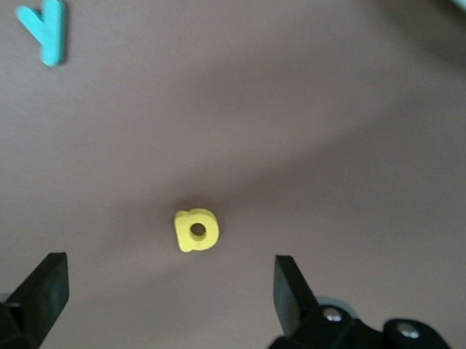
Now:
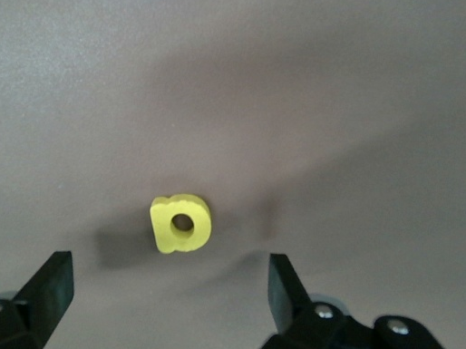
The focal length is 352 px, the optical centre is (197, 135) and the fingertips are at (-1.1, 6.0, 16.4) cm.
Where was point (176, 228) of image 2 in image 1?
[193, 234]
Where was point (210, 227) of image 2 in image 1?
[218, 231]
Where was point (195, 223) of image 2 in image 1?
[207, 229]
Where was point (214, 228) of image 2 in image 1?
[221, 233]
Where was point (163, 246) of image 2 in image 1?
[184, 246]
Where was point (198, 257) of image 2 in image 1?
[209, 254]
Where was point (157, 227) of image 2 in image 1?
[179, 233]
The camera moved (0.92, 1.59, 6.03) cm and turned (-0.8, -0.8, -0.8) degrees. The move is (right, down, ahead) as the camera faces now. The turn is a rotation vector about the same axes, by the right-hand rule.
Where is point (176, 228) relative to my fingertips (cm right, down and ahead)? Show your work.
Same point in image 1: (193, 234)
Lens distortion: small
Corrected for the turn = (193, 234) rotated by (0.8, 0.8, 0.8) degrees = (197, 229)
Shift in x = 197 - 176 = 21 px
Pixels from centre = 197 - 197 = 0 px
Depth = (focal length * move right - pixels from centre * move ahead) / shift = (352 * 0.92 - 0 * 6.03) / 21 = (323.84 - 0) / 21 = 323.84 / 21 = 15.4 cm
Right of the camera = (x - centre x) * depth / focal length = (176 - 197) * 15.4 / 352 = -0.9 cm
Down from the camera = (y - centre y) * depth / focal length = (228 - 135) * 15.4 / 352 = 4.1 cm
Offset = (right, down, depth) - fingertips = (-0.9, 4.1, 15.4) - (-1.1, 6.0, 16.4) = (0.2, -1.9, -1.0) cm
Would the fingertips close on that exact spot? no
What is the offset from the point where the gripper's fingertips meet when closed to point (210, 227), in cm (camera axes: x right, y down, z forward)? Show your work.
Same point in image 1: (218, 231)
Lens distortion: small
Corrected for the turn = (218, 231) rotated by (0.8, 0.8, 0.8) degrees = (222, 226)
Shift in x = 222 - 210 = 12 px
Pixels from centre = 222 - 197 = 25 px
Depth = (focal length * move right - pixels from centre * move ahead) / shift = (352 * 0.92 - 25 * 6.03) / 12 = (323.84 - 150.75) / 12 = 173.09 / 12 = 14.4 cm
Right of the camera = (x - centre x) * depth / focal length = (210 - 197) * 14.4 / 352 = 0.5 cm
Down from the camera = (y - centre y) * depth / focal length = (227 - 135) * 14.4 / 352 = 3.8 cm
Offset = (right, down, depth) - fingertips = (0.5, 3.8, 14.4) - (-1.1, 6.0, 16.4) = (1.6, -2.2, -2.0) cm
Would the fingertips close on that exact spot? no
